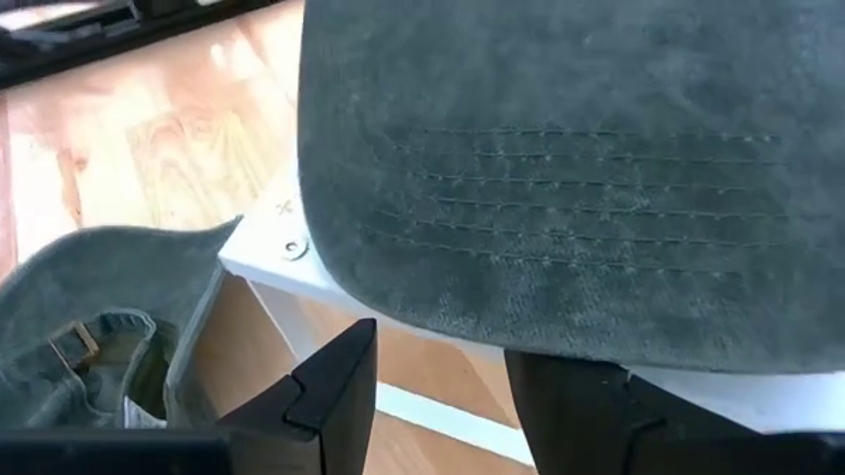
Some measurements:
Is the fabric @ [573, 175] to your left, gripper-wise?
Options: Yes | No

No

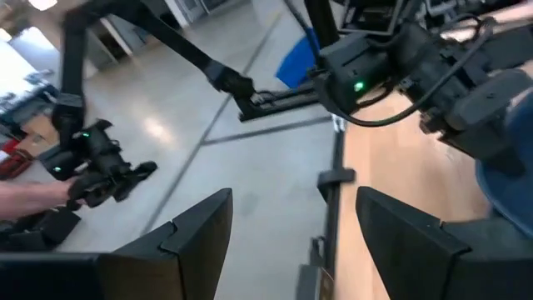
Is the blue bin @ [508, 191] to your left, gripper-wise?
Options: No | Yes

No

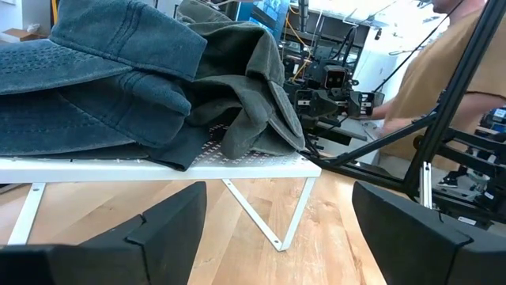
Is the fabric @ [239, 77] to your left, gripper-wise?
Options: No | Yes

Yes

